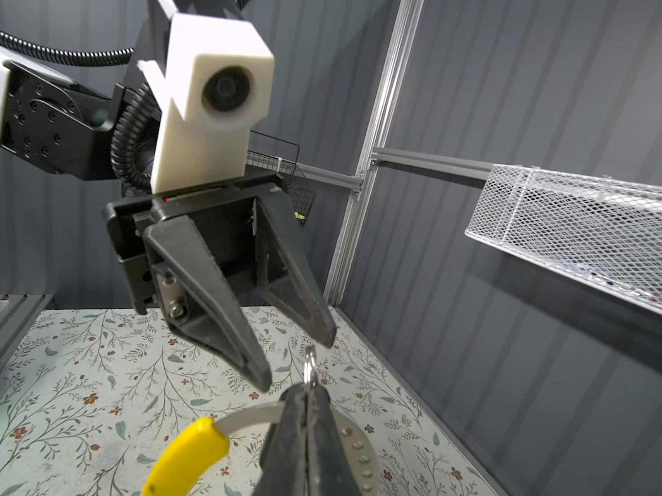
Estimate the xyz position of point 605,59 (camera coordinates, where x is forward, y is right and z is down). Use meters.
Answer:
(0.435, 0.396, -0.257)

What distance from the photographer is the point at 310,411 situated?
7.9cm

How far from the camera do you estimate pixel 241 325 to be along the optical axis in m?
0.11

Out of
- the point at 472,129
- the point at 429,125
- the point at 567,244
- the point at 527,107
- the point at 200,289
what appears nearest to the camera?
the point at 200,289

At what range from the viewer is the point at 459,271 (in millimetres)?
600

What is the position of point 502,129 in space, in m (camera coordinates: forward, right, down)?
(0.549, 0.320, -0.210)

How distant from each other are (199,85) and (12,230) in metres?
0.73

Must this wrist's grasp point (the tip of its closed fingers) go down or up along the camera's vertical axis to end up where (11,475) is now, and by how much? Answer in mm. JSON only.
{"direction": "down", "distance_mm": 198}

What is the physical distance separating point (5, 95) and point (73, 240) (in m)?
0.52

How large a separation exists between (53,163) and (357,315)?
2.575 ft

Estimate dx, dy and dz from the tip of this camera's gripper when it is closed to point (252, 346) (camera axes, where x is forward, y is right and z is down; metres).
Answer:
(0.013, -0.022, -0.012)

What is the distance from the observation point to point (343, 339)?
0.74m

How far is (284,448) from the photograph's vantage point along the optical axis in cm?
6.6

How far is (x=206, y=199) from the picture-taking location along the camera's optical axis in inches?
5.68

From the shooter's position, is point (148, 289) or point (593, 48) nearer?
point (148, 289)

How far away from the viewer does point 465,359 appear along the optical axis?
57.9 cm

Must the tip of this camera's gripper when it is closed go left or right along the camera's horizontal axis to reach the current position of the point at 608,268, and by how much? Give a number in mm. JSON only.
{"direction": "right", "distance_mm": 316}

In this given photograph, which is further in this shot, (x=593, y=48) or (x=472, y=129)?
(x=472, y=129)

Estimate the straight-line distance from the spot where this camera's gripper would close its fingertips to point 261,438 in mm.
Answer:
420

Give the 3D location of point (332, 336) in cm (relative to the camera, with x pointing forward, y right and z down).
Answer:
(12.9, 0.0, 3.8)

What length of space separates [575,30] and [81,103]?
667 mm

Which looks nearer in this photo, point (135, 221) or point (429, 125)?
point (135, 221)

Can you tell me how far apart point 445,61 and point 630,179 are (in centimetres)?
43.4

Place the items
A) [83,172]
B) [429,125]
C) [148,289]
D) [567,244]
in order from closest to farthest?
[148,289] → [83,172] → [567,244] → [429,125]

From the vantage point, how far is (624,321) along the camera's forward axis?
0.40m

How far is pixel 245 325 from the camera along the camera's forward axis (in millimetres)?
111

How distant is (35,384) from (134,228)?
477 millimetres
